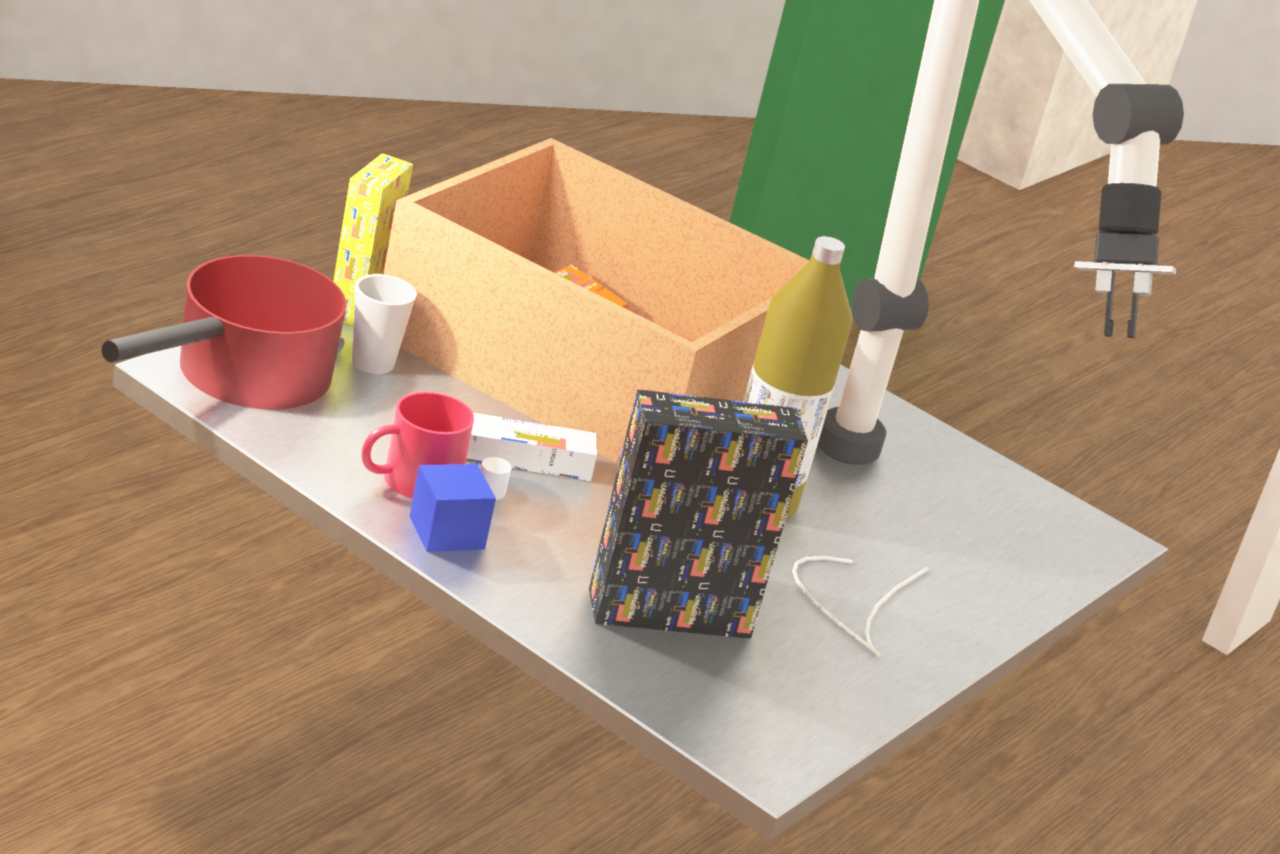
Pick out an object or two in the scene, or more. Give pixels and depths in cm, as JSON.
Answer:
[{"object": "box", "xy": [369, 223], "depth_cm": 263.8}]

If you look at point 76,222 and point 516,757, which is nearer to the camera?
point 516,757

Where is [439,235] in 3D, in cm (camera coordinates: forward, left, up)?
(259.8, 22.0, 21.0)

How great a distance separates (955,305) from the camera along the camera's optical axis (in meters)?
4.691

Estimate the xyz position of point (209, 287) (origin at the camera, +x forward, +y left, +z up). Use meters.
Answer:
(2.579, 0.469, 0.152)

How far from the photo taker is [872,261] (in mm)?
4487

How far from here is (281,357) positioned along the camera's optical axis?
2.479 metres

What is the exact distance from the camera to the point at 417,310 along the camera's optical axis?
2651 millimetres

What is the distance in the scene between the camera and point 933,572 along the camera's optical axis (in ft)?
8.241

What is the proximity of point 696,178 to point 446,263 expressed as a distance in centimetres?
239.7

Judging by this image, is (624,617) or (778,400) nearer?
(624,617)

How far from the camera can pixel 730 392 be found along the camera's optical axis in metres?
2.592

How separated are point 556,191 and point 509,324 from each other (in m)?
0.322

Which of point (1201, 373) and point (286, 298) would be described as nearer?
point (286, 298)

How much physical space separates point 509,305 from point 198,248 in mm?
1789

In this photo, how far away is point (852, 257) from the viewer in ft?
14.478

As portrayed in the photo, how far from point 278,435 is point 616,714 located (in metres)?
0.518

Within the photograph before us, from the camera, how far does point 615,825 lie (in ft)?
10.218
